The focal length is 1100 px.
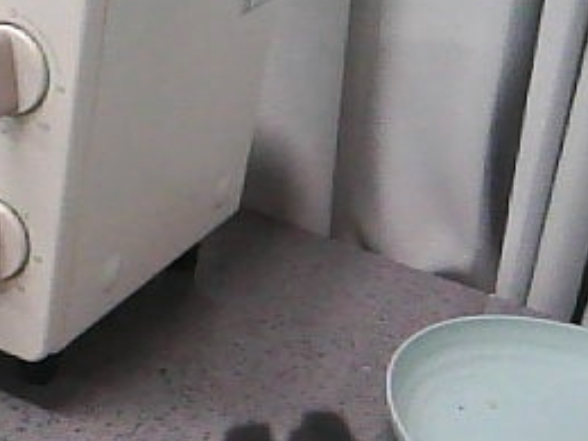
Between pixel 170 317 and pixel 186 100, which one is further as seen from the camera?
pixel 170 317

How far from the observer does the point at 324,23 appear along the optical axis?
0.684 meters

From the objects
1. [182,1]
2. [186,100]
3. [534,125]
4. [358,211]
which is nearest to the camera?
[182,1]

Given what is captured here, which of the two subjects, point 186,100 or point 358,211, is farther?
point 358,211

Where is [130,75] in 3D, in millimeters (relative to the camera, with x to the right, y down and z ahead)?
(-68, -60, 461)

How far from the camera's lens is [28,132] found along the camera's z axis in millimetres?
440

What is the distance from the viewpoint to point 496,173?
0.709m

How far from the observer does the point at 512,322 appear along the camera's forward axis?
1.980ft

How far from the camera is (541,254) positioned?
68.8cm

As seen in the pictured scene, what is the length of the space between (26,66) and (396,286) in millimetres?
316

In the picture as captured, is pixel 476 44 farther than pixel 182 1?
Yes

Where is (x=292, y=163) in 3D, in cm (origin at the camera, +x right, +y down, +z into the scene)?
(-0.1, -3.7, 72.2)

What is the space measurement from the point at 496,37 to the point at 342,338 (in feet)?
0.684

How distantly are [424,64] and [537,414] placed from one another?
241mm

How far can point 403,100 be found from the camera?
713 millimetres

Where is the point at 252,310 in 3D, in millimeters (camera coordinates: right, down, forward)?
(-23, 50, 618)

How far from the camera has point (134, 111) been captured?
476 mm

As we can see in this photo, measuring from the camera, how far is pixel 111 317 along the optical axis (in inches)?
22.83

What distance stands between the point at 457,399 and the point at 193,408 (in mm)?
138

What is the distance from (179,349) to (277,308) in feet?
0.259

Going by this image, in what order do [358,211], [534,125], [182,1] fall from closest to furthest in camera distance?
[182,1] < [534,125] < [358,211]

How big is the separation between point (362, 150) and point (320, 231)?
6.2 cm

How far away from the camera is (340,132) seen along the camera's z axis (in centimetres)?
73.7
